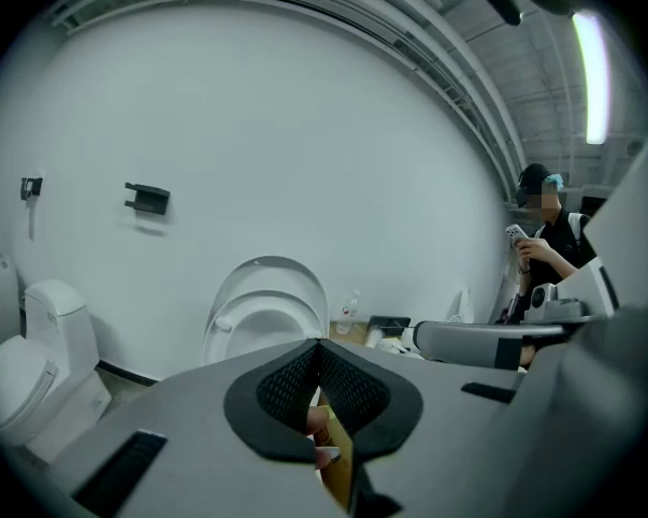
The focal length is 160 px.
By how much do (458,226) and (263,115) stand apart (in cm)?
157.7

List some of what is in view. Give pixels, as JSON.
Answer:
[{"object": "person", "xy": [544, 234]}]

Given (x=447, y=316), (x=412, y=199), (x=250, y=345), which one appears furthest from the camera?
(x=447, y=316)

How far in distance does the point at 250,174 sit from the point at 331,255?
1.634 feet

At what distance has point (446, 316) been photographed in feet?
4.248

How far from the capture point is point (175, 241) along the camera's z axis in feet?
1.648

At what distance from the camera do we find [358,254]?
0.813 meters

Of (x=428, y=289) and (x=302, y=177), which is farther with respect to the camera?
(x=428, y=289)

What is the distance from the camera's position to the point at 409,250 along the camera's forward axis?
0.954m

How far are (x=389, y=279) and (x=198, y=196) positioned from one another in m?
1.039

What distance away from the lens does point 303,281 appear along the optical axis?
0.488 meters

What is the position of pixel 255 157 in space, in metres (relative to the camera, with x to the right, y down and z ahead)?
(-0.278, -0.418, 0.565)

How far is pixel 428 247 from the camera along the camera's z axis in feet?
3.347

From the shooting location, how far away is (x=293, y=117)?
22.97 inches

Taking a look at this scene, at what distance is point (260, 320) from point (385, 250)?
722mm

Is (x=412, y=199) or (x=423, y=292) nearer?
(x=412, y=199)

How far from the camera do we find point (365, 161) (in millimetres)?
750

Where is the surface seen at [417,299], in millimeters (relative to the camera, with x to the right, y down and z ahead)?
(666, 287, 1053)
